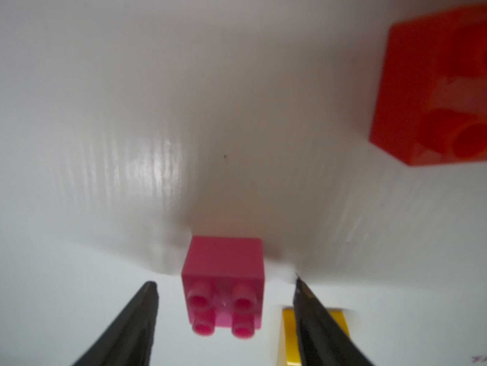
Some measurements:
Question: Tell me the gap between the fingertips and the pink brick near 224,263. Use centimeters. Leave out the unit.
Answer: 2.2

